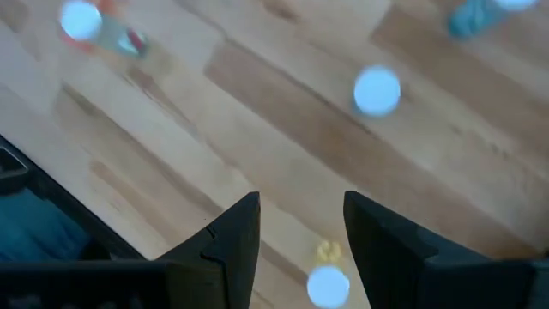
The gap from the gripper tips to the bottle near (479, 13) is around 18.5 centimeters.
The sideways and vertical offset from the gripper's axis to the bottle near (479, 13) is 12.4 centimeters to the right and 8.1 centimeters up.
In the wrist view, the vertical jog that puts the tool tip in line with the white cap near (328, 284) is 9.6 centimeters down.
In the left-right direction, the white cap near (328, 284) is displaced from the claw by 2.4 centimeters to the right.
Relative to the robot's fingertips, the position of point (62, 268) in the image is lower.
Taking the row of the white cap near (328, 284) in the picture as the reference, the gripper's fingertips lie above it.
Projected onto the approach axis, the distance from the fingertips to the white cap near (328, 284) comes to 5.3 centimeters.
